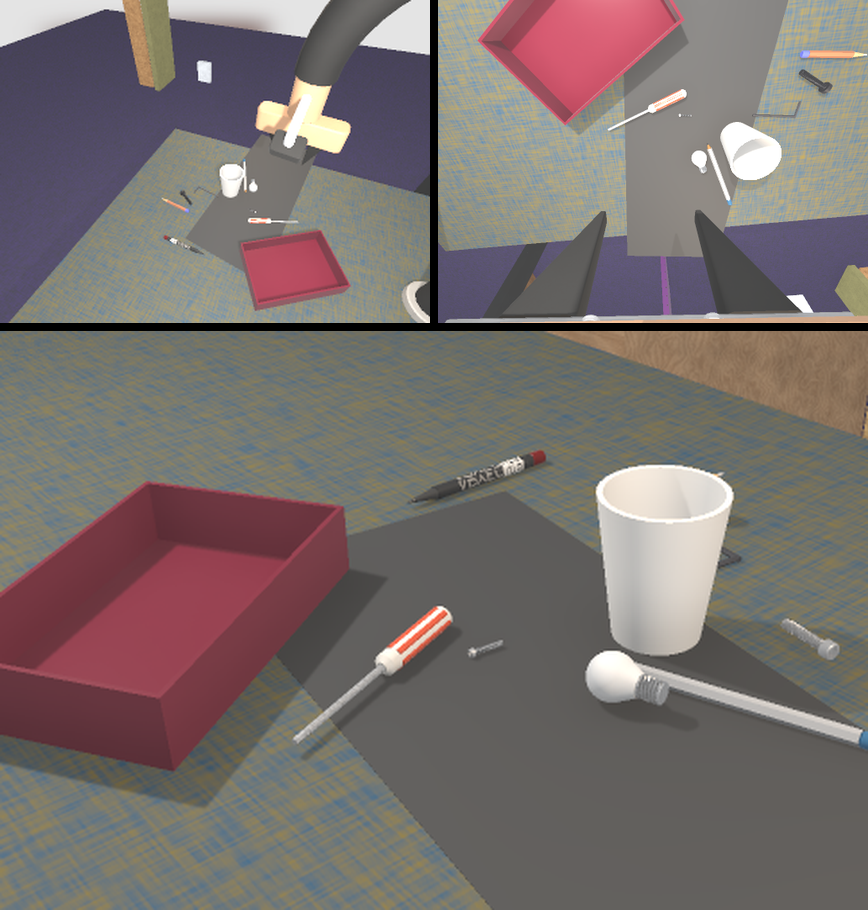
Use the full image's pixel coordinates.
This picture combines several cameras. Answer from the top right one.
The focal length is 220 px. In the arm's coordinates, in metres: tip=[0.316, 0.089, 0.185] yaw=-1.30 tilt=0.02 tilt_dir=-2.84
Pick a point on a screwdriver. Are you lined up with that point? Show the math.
Screwdriver: at (657, 105)
Going straight down, the gripper lands at: (649, 103)
Error right in the picture ≈ 0.012 m
Error up in the picture ≈ 0.001 m
Picture right, in the arm's axes = (cos(yaw), sin(yaw)) = (cos(-1.30), sin(-1.30)) = (0.267, -0.964)
Picture up, in the arm's axes = (-sin(yaw), cos(yaw)) = (0.964, 0.267)
Move = error right × picture right + error up × picture up = 0.012 × (0.267, -0.964) + 0.001 × (0.964, 0.267) = (0.004, -0.011) m
Target = tip + move = (0.316, 0.089) + (0.004, -0.011) = (0.320, 0.078) m
Length of the move = √(0.004² + (-0.011)²) = 0.012 m
Lined up (within 0.02 m)? 0.012 < 0.02, so yes
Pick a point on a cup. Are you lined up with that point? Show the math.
Cup: at (750, 153)
Going straight down, the gripper lands at: (649, 103)
Error right in the picture ≈ 0.153 m
Error up in the picture ≈ -0.068 m
Picture right, in the arm's axes = (cos(yaw), sin(yaw)) = (cos(-1.30), sin(-1.30)) = (0.267, -0.964)
Picture up, in the arm's axes = (-sin(yaw), cos(yaw)) = (0.964, 0.267)
Move = error right × picture right + error up × picture up = 0.153 × (0.267, -0.964) + (-0.068) × (0.964, 0.267) = (-0.025, -0.166) m
Target = tip + move = (0.316, 0.089) + (-0.025, -0.166) = (0.291, -0.077) m
Length of the move = √((-0.025)² + (-0.166)²) = 0.168 m
Lined up (within 0.02 m)? 0.168 ≥ 0.02, so no
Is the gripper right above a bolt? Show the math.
Bolt: at (817, 81)
Going straight down, the gripper lands at: (649, 103)
Error right in the picture ≈ 0.234 m
Error up in the picture ≈ 0.031 m
Picture right, in the arm's axes = (cos(yaw), sin(yaw)) = (cos(-1.30), sin(-1.30)) = (0.267, -0.964)
Picture up, in the arm's axes = (-sin(yaw), cos(yaw)) = (0.964, 0.267)
Move = error right × picture right + error up × picture up = 0.234 × (0.267, -0.964) + 0.031 × (0.964, 0.267) = (0.092, -0.217) m
Target = tip + move = (0.316, 0.089) + (0.092, -0.217) = (0.408, -0.128) m
Length of the move = √(0.092² + (-0.217)²) = 0.236 m
Lined up (within 0.02 m)? 0.236 ≥ 0.02, so no
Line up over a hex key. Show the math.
Hex key: at (777, 115)
Going straight down, the gripper lands at: (649, 103)
Error right in the picture ≈ 0.195 m
Error up in the picture ≈ -0.020 m
Picture right, in the arm's axes = (cos(yaw), sin(yaw)) = (cos(-1.30), sin(-1.30)) = (0.267, -0.964)
Picture up, in the arm's axes = (-sin(yaw), cos(yaw)) = (0.964, 0.267)
Move = error right × picture right + error up × picture up = 0.195 × (0.267, -0.964) + (-0.020) × (0.964, 0.267) = (0.033, -0.193) m
Target = tip + move = (0.316, 0.089) + (0.033, -0.193) = (0.349, -0.104) m
Length of the move = √(0.033² + (-0.193)²) = 0.196 m
Lined up already (within 0.02 m)? 0.196 ≥ 0.02, so no
